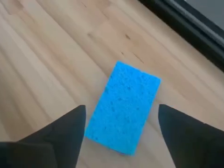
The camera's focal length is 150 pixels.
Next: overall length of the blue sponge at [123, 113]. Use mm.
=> I'd guess 102 millimeters.
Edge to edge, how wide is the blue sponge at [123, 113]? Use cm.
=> About 6.2 centimeters, judging by the image.
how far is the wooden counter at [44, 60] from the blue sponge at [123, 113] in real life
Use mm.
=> Around 134 millimeters, point to point.
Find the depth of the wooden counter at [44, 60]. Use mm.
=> The depth is 216 millimeters.
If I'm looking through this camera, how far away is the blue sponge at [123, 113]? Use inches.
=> Roughly 7.1 inches from the viewpoint.
